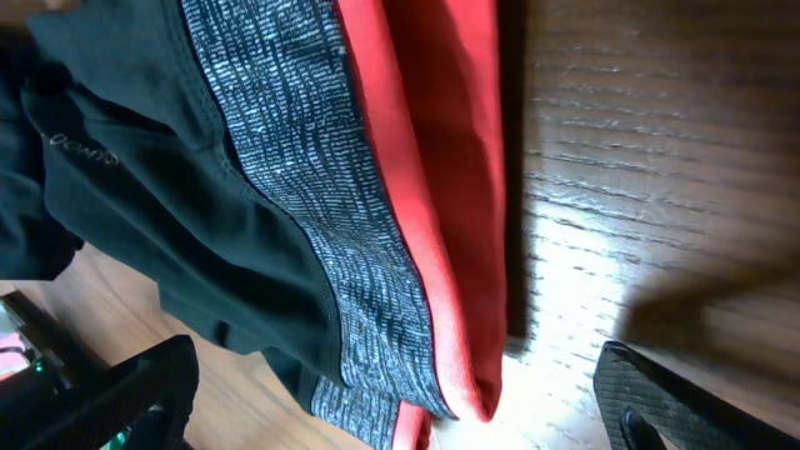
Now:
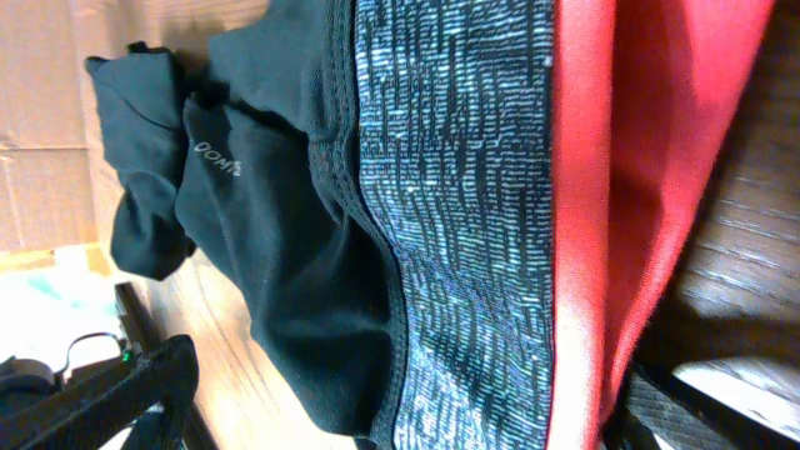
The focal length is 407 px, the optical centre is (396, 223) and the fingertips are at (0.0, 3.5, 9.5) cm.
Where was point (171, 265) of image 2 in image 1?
[61, 263]
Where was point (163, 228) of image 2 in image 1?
[36, 227]
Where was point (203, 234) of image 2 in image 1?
[85, 226]
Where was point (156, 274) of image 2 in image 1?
[46, 275]
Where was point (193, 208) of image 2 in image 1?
[66, 202]
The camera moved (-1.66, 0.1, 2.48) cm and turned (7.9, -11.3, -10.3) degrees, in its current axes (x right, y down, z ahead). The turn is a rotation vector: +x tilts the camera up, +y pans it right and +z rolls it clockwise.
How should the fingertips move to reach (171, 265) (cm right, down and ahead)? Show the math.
Match in image 1: (61, 263)
Lens distortion: small
Without the rotation = (61, 263) rotated by (-7.9, 11.3, 10.3) degrees = (169, 264)
Parallax in x = 169 − 171 = -2 px, too small to triangulate
Depth by eye ≈ 26.7 cm
Right of the camera = (x − centre x) × depth / focal length = (171 − 396) × 26.7 / 407 = -14.8 cm
Down from the camera = (y − centre y) × depth / focal length = (265 − 223) × 26.7 / 407 = 2.8 cm
From the fingertips = (right, down, depth) − fingertips = (-14.8, 2.8, 26.7) − (0.0, 3.5, 9.5) = (-14.8, -0.7, 17.2) cm
Between the fingers? no
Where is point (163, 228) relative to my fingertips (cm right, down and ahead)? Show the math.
Match in image 1: (36, 227)
Lens distortion: small
Without the rotation = (36, 227) rotated by (-7.9, 11.3, 10.3) degrees = (158, 229)
Parallax in x = 158 − 163 = -5 px, too small to triangulate
Depth by eye ≈ 25.1 cm
Right of the camera = (x − centre x) × depth / focal length = (163 − 396) × 25.1 / 407 = -14.4 cm
Down from the camera = (y − centre y) × depth / focal length = (228 − 223) × 25.1 / 407 = 0.3 cm
From the fingertips = (right, down, depth) − fingertips = (-14.4, 0.3, 25.1) − (0.0, 3.5, 9.5) = (-14.4, -3.2, 15.6) cm
Between the fingers? no
